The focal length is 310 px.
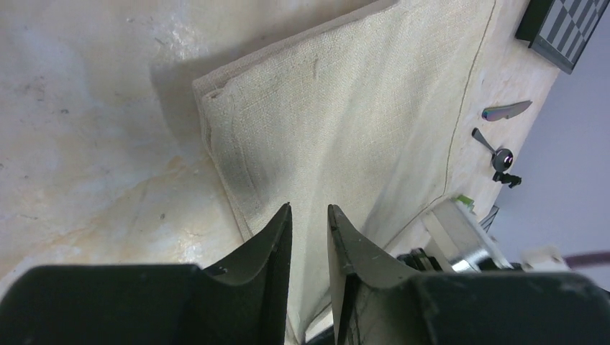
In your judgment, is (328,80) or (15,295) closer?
(15,295)

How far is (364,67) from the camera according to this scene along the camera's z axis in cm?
17.5

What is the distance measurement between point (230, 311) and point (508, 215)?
2.794 feet

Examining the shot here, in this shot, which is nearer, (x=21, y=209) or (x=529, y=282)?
(x=529, y=282)

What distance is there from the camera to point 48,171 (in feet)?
0.33

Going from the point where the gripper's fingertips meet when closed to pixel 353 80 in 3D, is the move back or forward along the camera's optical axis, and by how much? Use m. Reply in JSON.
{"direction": "forward", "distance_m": 0.023}

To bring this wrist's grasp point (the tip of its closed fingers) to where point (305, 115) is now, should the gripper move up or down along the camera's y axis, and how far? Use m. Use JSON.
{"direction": "up", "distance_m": 0.048}

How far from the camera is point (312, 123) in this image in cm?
16.5

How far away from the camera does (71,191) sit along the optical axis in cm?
10.8

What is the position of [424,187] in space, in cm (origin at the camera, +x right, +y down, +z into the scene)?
(12.3, 1.6, 33.6)

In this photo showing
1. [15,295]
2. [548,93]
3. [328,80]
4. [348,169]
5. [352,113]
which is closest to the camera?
[15,295]

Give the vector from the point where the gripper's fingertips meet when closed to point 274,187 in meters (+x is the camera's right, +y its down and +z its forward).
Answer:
(-0.019, -0.011, 0.018)

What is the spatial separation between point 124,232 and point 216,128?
58 mm

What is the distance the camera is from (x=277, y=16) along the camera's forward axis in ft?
0.44

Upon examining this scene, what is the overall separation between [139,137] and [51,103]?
28 millimetres

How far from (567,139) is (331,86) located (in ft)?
2.23

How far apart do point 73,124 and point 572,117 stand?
0.78m

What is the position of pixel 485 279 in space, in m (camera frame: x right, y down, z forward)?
(0.018, 0.011, 0.032)

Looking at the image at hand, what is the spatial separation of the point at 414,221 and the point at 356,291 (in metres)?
0.32

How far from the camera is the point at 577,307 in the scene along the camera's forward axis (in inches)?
1.20

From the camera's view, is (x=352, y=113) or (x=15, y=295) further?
(x=352, y=113)

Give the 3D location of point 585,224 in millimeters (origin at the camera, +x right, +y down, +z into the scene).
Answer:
(566, 107, 633)

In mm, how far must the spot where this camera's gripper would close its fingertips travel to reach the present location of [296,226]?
51

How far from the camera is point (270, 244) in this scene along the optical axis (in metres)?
0.10

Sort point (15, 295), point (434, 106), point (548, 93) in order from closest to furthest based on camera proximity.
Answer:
point (15, 295) < point (434, 106) < point (548, 93)

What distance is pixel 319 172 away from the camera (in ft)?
0.62

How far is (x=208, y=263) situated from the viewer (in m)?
0.17
